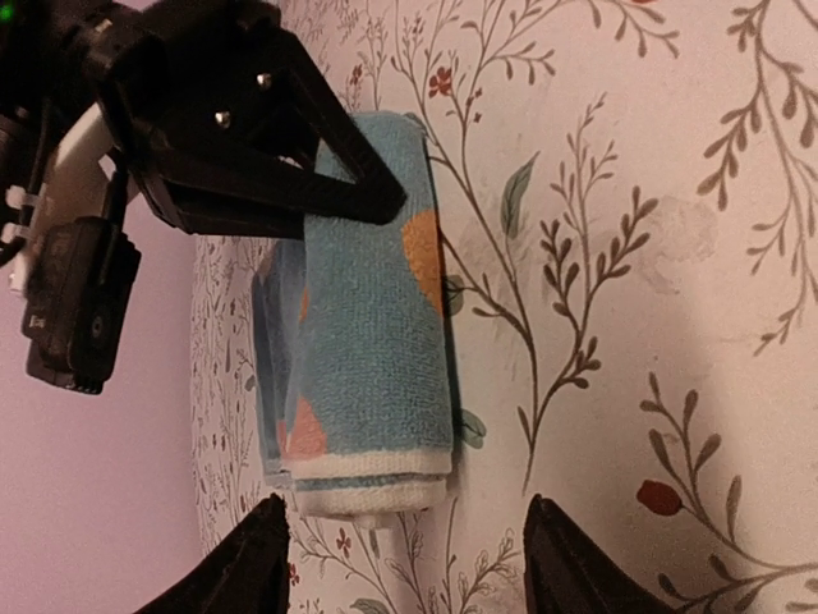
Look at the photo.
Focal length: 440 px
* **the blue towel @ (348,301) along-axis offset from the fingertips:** 52 millimeters.
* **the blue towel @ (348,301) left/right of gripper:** Left.
